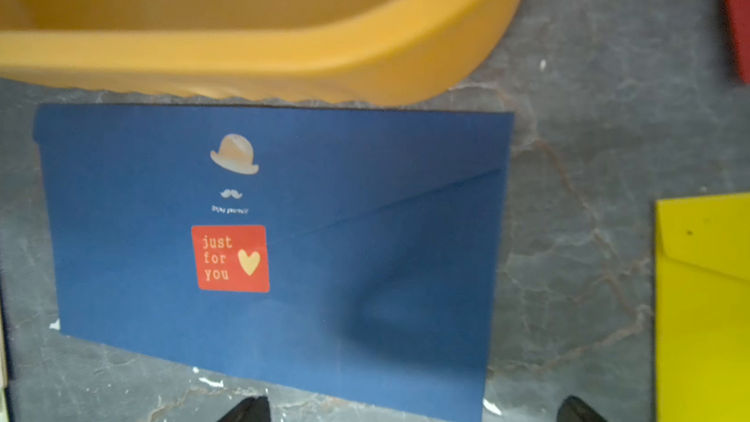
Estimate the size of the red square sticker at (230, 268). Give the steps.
Physical span: about 2.7 cm
Edge pixels: (230, 226), (231, 291)
Span in pixels = sqrt((231 - 230)^2 + (291 - 226)^2) = 65 px
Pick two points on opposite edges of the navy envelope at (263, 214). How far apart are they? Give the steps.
Physical span: about 11.1 cm
Edge pixels: (246, 377), (275, 108)
Span in pixels = sqrt((275 - 246)^2 + (377 - 108)^2) = 271 px
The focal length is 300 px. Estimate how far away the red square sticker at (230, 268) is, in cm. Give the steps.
Depth = focal length * physical span / span in pixels = 300 * 2.7 / 65 = 12.5 cm
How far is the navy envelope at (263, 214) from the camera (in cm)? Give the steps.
Depth = focal length * physical span / span in pixels = 300 * 11.1 / 271 = 12.3 cm
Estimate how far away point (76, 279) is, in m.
0.15
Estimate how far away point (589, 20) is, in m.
0.10
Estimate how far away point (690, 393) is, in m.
0.10
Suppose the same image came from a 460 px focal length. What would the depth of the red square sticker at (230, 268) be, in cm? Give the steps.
Depth = focal length * physical span / span in pixels = 460 * 2.7 / 65 = 19.1 cm
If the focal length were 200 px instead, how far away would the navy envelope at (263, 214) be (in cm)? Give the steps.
Depth = focal length * physical span / span in pixels = 200 * 11.1 / 271 = 8.2 cm
